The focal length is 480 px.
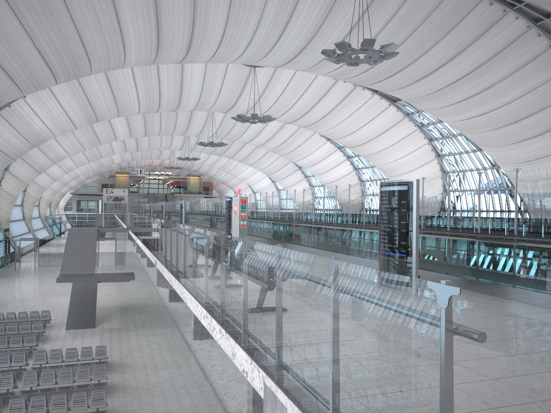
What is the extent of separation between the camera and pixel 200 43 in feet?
96.6

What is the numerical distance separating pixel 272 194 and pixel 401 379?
21071 millimetres

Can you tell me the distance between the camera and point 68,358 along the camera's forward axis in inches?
735

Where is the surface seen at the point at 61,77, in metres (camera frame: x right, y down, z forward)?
(-12.81, -7.73, 28.50)

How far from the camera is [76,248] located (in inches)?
1062

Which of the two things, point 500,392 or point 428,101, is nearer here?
point 500,392

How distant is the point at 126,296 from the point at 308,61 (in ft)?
69.5

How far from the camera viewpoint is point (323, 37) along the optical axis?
30.4 meters

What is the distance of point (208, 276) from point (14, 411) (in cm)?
1133

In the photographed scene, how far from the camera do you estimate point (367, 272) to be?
241 centimetres

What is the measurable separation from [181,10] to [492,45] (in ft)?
65.4

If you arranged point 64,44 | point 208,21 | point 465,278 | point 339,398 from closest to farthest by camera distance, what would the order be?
point 339,398 → point 465,278 → point 64,44 → point 208,21

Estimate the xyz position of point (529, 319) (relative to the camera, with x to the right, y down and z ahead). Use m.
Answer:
(3.21, 1.42, 6.02)

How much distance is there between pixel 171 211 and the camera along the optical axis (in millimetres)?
59517

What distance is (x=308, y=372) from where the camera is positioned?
310cm

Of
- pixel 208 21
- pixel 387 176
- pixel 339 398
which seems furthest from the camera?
pixel 387 176

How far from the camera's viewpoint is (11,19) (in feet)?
74.3

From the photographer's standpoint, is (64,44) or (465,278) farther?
(64,44)

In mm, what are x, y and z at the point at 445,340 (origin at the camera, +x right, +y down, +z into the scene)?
(661, 521, 1853)

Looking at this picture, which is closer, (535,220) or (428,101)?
(535,220)

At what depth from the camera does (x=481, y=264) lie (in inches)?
317

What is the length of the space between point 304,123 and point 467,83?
22.1 meters

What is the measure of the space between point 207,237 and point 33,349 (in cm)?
1717
